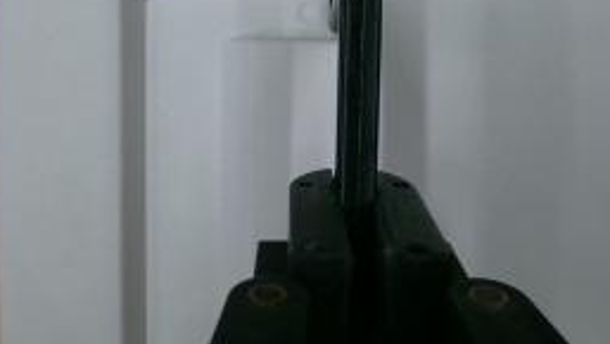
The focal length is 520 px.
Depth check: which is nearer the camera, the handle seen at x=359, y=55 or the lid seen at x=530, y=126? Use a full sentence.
Between the handle seen at x=359, y=55 and the lid seen at x=530, y=126, the one closer to the camera is the handle.
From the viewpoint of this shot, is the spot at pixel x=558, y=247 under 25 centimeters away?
Yes.
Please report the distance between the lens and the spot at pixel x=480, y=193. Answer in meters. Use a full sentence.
The camera sees the spot at pixel x=480, y=193 at a depth of 0.173 meters.
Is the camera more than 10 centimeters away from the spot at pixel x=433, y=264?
No.
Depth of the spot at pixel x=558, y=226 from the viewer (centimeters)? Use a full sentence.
The camera is separated from the spot at pixel x=558, y=226 by 17.3 centimeters.
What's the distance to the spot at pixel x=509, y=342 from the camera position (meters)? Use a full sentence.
From where the picture was taken, the spot at pixel x=509, y=342 is about 0.062 meters away.
